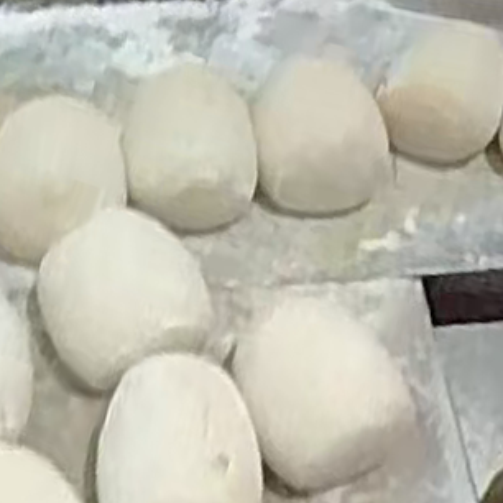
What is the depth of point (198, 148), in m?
0.450
